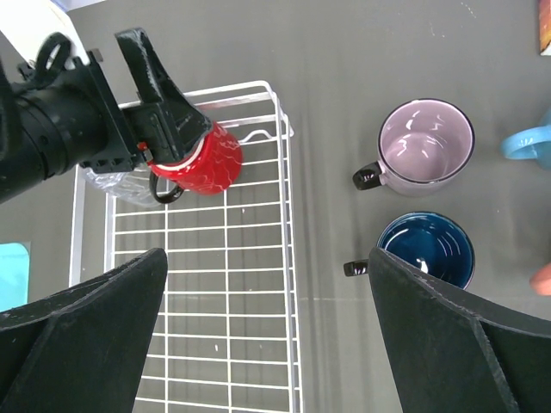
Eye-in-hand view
The depth of the surface at x=181, y=356 is 45.2 cm.
Behind the surface at x=137, y=370, at a greater camera distance, sits the surface at x=18, y=131, by 8.3 cm.
Going straight from the surface at x=234, y=280 to the surface at x=137, y=370 covers 33.8 cm.
Looking at the surface at x=80, y=71 and the surface at x=234, y=280, what sits nearer the lens is the surface at x=80, y=71.
The real-world distance between the surface at x=80, y=71 and the surface at x=196, y=386 is approximately 39.1 cm.
The photo places the surface at x=196, y=386 at a depth of 44.2 cm.
The actual distance between the surface at x=181, y=356 and the surface at x=18, y=131 is close to 35.3 cm.
Along the camera's viewing axis, the surface at x=456, y=266 is 34.2 cm out.
